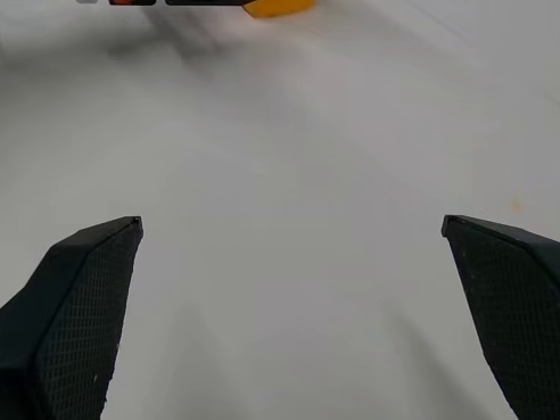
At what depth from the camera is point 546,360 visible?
0.239 ft

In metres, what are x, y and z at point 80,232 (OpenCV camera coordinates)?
(-0.039, 0.005, 0.086)

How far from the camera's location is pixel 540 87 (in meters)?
0.298

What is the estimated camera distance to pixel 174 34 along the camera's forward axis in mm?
305

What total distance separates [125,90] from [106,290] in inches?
8.27

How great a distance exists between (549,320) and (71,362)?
0.073m

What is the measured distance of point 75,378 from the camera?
0.066 m

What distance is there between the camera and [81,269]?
69 millimetres

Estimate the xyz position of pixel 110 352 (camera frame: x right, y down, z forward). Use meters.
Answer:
(-0.031, 0.026, 0.082)

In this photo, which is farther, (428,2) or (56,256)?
(428,2)

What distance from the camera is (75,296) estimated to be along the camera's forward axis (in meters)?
0.066

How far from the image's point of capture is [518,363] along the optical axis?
0.262ft

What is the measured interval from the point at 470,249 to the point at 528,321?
0.071 ft

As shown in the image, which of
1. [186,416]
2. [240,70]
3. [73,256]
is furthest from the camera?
[240,70]

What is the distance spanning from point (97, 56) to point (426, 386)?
10.38 inches

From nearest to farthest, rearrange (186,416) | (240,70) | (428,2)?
1. (186,416)
2. (240,70)
3. (428,2)

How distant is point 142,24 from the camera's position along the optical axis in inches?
12.20

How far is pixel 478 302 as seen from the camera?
0.093 meters

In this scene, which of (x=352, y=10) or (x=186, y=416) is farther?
(x=352, y=10)

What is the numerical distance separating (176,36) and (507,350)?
28.7 centimetres

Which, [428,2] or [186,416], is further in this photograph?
[428,2]

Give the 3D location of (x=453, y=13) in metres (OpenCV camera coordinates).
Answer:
(0.136, -0.155, 0.354)
